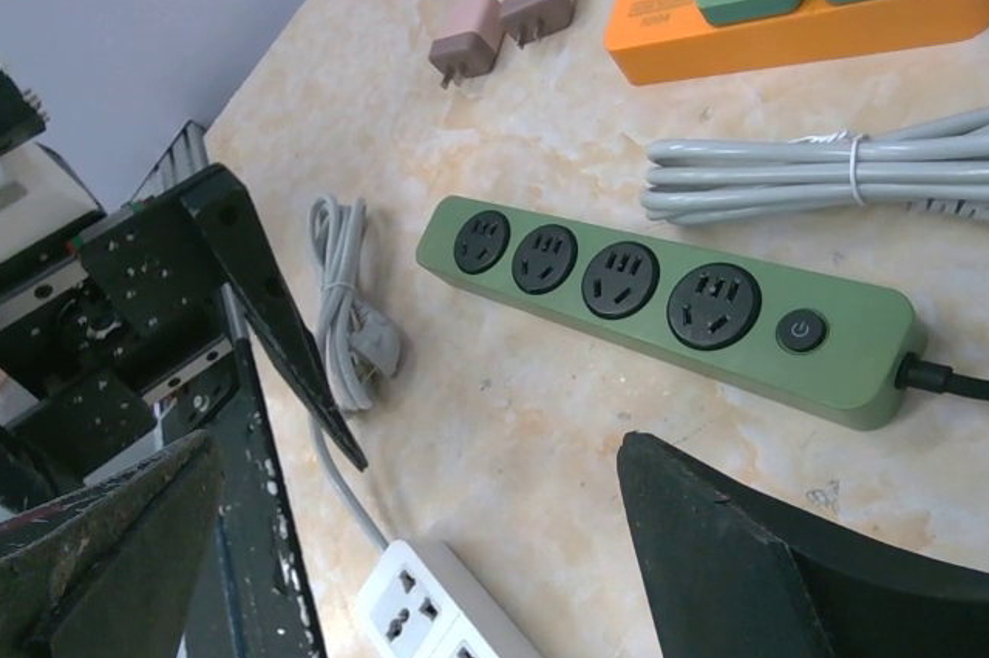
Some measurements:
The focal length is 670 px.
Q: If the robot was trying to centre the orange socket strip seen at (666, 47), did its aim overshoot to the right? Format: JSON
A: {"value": "no"}
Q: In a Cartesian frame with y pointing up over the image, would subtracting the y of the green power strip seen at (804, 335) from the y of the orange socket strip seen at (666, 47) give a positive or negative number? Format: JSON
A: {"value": "positive"}
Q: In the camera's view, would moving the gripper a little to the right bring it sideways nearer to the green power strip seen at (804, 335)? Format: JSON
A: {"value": "yes"}
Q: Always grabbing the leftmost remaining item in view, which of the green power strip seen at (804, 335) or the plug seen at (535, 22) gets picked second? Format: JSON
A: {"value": "the green power strip"}
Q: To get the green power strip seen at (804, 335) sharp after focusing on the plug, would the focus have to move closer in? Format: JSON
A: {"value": "yes"}
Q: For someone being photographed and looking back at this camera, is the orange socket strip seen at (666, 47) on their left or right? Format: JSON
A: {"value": "left"}
